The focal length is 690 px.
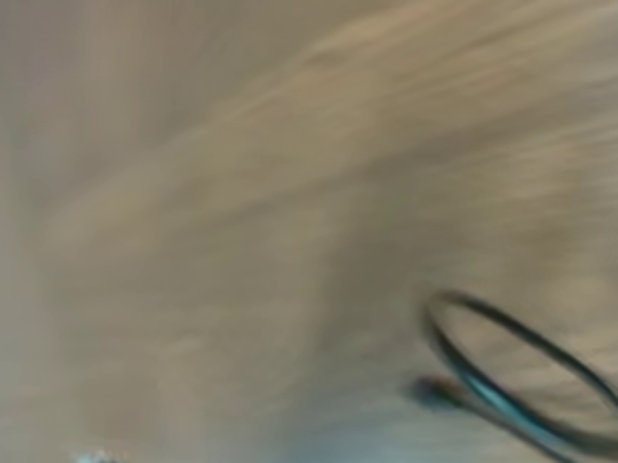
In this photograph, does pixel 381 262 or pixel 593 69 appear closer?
pixel 593 69

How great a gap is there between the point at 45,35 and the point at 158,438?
1.497 ft

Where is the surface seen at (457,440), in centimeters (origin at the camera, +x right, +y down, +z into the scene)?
(7.6, 10.7, 34.2)

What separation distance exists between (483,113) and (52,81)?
65.9 centimetres

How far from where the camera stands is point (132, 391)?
0.78 m

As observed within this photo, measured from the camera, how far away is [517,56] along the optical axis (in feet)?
0.90

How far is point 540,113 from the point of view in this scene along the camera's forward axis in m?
0.27

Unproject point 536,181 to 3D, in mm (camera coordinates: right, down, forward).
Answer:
(94, -21, 276)

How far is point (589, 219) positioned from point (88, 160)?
62.0 centimetres

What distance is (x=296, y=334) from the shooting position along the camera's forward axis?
0.46 metres

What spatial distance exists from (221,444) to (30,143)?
0.54 m

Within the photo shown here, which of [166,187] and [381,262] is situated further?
[166,187]

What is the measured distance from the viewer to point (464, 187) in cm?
31.2

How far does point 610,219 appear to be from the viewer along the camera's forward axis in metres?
0.25

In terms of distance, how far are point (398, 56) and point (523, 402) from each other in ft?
0.57

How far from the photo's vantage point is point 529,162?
27.7 cm

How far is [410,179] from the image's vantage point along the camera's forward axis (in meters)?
0.34

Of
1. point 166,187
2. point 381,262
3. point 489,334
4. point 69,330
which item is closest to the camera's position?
point 489,334

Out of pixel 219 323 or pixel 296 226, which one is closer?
pixel 296 226

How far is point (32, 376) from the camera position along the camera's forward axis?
37.23 inches

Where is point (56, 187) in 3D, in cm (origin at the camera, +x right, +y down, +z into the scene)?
(-29.9, -5.2, 89.6)

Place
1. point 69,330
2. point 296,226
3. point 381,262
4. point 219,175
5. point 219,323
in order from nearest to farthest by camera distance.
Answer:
point 381,262, point 296,226, point 219,175, point 219,323, point 69,330

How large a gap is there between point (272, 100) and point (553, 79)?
0.702ft
